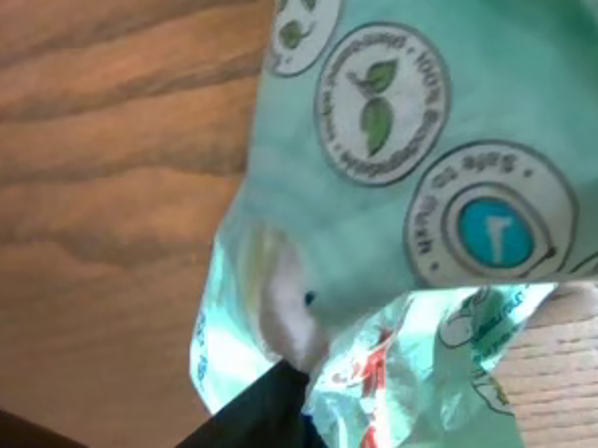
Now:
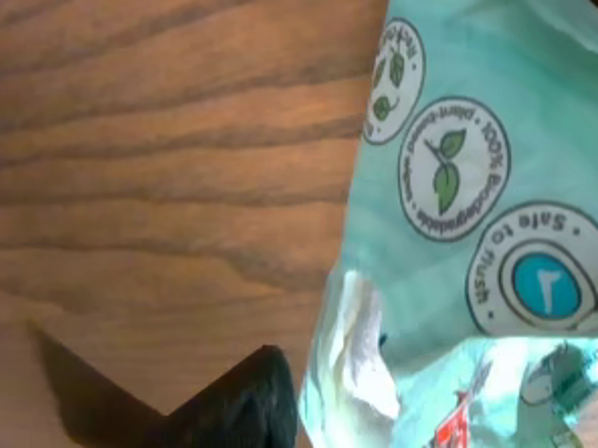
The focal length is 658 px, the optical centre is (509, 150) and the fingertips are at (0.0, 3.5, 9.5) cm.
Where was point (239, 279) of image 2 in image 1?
[74, 261]
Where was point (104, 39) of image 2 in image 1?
out of view
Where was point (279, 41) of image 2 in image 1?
out of view
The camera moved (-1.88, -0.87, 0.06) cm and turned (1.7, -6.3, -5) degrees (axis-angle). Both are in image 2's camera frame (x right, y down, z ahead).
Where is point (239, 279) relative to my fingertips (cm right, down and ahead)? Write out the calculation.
Match in image 1: (74, 261)
Lens distortion: small
Corrected for the turn = (74, 261) rotated by (-1.7, 6.3, 5) degrees = (161, 240)
Shift in x = 161 - 239 = -78 px
Pixels from centre = 161 - 509 = -348 px
Depth = (focal length * move right - pixels from centre * move ahead) / shift = (658 * (-1.88) - (-348) * 0.06) / (-78) = (-1237.04 - (-20.88)) / (-78) = -1216.16 / (-78) = 15.6 cm
Right of the camera = (x - centre x) * depth / focal length = (239 - 509) * 15.6 / 658 = -6.4 cm
Down from the camera = (y - centre y) * depth / focal length = (279 - 150) * 15.6 / 658 = 3.1 cm
From the fingertips = (right, down, depth) - fingertips = (-6.4, 3.1, 15.6) - (0.0, 3.5, 9.5) = (-6.4, -0.4, 6.1) cm
If I closed now, would that point be between the fingertips? no
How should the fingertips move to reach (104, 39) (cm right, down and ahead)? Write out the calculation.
Match in image 1: out of view, so can't triangulate
Depth: about 13.3 cm
Right of the camera = (x - centre x) * depth / focal length = (104 - 509) * 13.3 / 658 = -8.2 cm
Down from the camera = (y - centre y) * depth / focal length = (39 - 150) * 13.3 / 658 = -2.2 cm
From the fingertips = (right, down, depth) - fingertips = (-8.2, -2.2, 13.3) - (0.0, 3.5, 9.5) = (-8.2, -5.7, 3.8) cm
If I closed now, would that point be between the fingertips? no
